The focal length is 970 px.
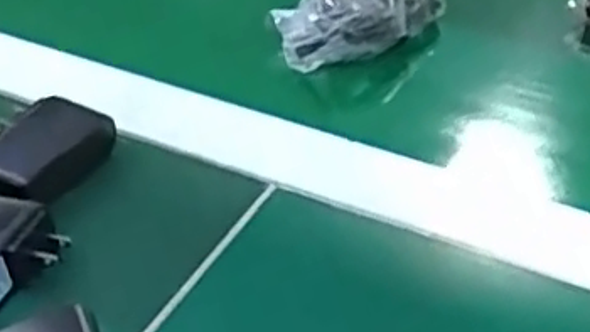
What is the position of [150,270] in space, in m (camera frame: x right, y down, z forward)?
(-0.073, 0.053, 0.499)

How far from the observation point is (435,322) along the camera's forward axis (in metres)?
0.47

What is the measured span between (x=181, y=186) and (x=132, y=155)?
1.51 inches

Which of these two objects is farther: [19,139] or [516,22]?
[516,22]

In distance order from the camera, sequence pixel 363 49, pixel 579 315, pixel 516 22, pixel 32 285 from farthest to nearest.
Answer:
1. pixel 516 22
2. pixel 363 49
3. pixel 32 285
4. pixel 579 315

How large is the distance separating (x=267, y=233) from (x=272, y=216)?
12mm

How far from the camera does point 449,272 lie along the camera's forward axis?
480 mm

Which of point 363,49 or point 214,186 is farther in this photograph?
point 363,49

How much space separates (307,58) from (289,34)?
0.110ft

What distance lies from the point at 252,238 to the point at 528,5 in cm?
44.3

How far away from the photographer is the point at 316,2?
638 mm

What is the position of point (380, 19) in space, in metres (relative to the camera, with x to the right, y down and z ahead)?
(0.054, -0.094, 0.615)

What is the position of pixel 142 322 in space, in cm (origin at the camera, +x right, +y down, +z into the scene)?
(-7.2, 7.4, 46.6)

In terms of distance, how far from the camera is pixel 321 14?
630mm

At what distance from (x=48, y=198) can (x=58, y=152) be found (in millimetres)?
26

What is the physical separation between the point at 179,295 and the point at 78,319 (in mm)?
60

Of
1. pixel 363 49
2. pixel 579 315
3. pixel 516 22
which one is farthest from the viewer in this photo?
pixel 516 22

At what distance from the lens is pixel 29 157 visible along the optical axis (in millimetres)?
518

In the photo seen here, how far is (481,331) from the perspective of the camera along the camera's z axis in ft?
1.52

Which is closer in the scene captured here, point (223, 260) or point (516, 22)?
point (223, 260)

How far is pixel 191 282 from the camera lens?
478mm

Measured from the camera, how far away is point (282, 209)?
51.6cm

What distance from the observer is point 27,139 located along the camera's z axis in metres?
0.53
